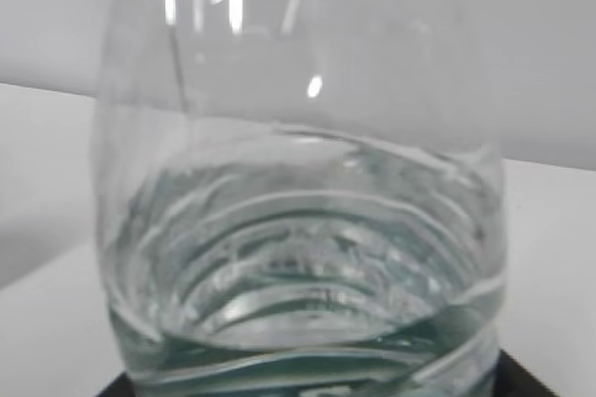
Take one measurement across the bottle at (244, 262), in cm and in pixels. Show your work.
Real size ~ 18.7 cm
Edge pixels: (100, 262), (504, 262)
Size in the image = 504 - 100 = 404 px
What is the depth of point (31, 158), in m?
0.423
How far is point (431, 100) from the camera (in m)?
0.377
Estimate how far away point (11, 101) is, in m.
0.548
